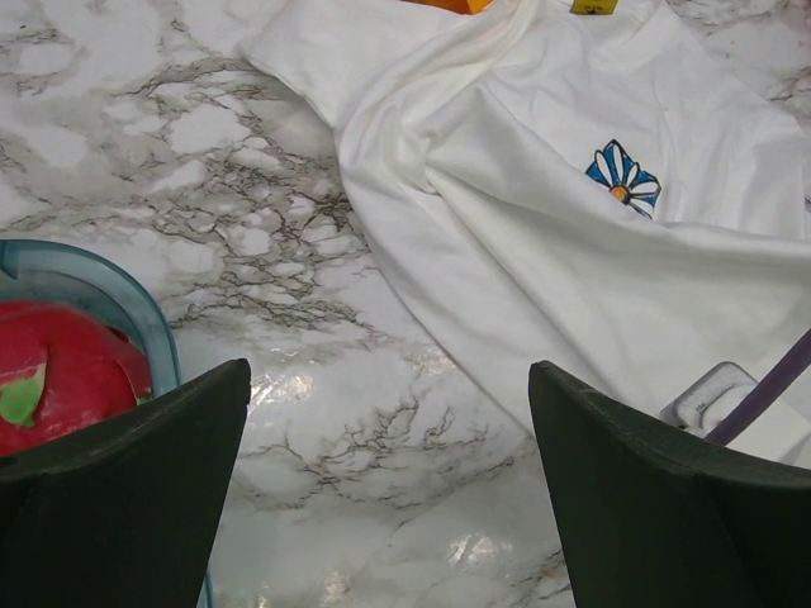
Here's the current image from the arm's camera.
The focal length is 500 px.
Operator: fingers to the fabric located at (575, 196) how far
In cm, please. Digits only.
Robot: 26.7
